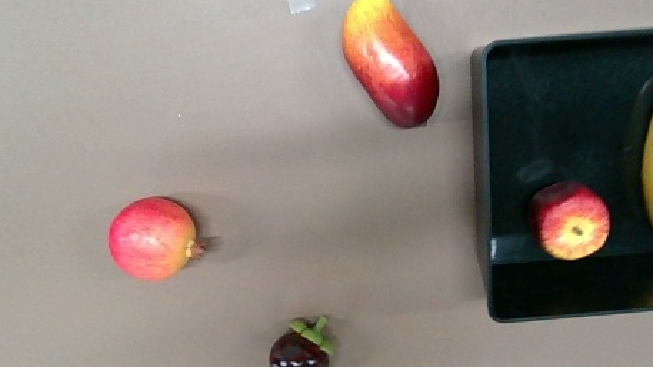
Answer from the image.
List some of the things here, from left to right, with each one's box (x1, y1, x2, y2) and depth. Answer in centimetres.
red apple: [109, 197, 204, 281]; 50.1 cm
red apple: [530, 181, 610, 260]; 49.7 cm

